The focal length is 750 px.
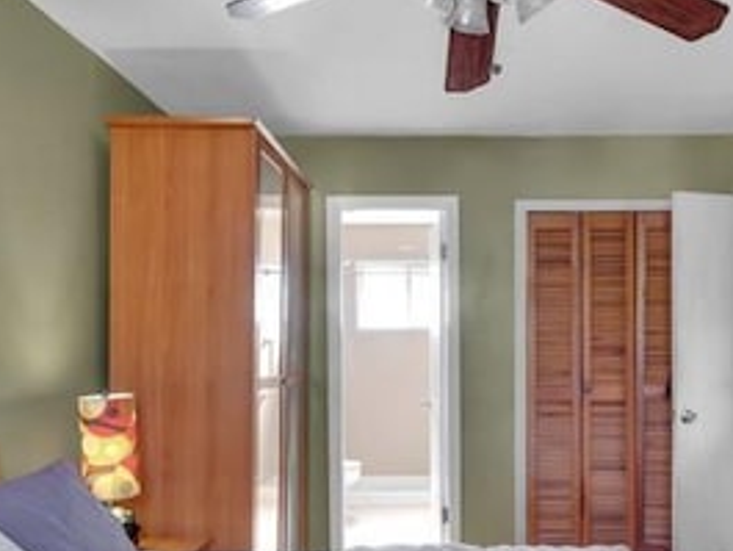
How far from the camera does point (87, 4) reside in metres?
2.85

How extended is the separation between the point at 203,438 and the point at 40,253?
88 centimetres

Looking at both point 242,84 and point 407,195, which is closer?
point 242,84

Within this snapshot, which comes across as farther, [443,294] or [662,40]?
[443,294]

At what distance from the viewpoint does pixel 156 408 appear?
9.88 feet

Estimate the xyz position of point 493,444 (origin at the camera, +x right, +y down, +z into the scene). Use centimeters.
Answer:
(73, 96, 411)

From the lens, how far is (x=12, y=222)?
8.61 feet

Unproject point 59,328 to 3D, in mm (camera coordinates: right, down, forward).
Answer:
(-1096, 211, 2864)

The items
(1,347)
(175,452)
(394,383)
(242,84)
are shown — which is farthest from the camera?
(394,383)

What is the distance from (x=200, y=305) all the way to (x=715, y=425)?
2.64 m

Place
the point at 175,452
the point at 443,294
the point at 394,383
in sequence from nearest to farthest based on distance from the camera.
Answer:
the point at 175,452, the point at 443,294, the point at 394,383

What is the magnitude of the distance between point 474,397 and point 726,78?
2.02m

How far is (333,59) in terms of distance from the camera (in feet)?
10.6

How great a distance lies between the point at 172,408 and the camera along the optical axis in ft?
9.85

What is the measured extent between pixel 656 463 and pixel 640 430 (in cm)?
21

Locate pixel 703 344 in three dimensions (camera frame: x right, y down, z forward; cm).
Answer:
(177, 37, 375)

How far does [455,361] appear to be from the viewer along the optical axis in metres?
4.16

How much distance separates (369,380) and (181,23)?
157 inches

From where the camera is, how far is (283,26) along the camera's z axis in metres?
2.93

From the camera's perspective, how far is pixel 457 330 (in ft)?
13.7

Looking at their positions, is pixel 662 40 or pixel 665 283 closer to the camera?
pixel 662 40

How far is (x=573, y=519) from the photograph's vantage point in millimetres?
4000

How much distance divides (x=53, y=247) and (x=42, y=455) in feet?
2.43
